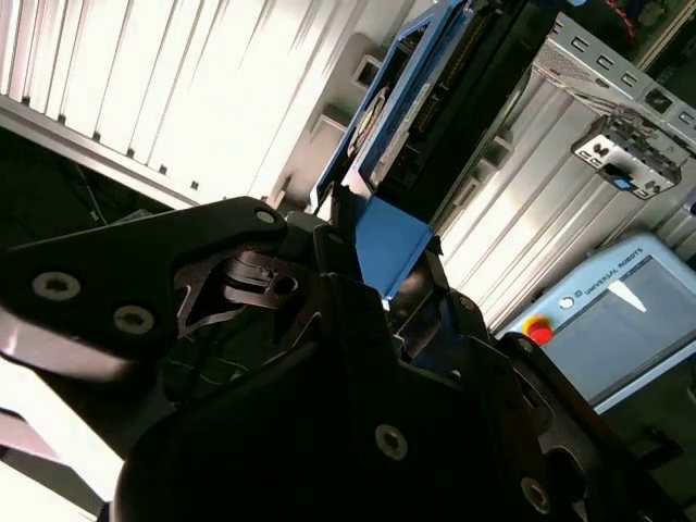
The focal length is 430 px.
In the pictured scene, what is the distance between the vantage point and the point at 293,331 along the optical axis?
103mm

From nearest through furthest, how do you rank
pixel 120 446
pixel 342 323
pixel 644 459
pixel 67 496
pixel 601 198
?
pixel 120 446 < pixel 342 323 < pixel 67 496 < pixel 601 198 < pixel 644 459

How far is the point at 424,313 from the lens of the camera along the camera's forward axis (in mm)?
127

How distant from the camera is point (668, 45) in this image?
0.409 metres

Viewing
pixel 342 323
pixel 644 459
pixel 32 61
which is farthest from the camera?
pixel 644 459

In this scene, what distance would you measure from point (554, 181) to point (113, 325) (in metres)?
0.529

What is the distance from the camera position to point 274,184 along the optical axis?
507 mm

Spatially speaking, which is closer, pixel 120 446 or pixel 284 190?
pixel 120 446

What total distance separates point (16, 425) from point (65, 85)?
20.05 inches

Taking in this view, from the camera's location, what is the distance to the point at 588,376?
60.5cm

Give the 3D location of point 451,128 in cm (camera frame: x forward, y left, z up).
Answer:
(12.7, -3.1, 3.8)

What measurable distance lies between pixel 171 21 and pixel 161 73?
0.173 ft

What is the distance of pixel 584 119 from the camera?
0.468 meters

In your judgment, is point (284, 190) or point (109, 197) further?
point (109, 197)

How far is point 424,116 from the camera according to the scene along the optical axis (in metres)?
0.128

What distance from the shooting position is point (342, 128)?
43.3cm

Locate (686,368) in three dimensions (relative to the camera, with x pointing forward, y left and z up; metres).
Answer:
(1.742, -1.395, -0.448)

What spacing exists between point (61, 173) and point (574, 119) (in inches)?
57.54

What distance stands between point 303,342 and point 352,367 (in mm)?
23

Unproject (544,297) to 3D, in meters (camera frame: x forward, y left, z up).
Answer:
(0.544, -0.251, -0.049)

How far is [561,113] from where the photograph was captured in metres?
0.465

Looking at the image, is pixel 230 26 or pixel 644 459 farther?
pixel 644 459

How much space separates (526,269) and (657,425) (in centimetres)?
191.4
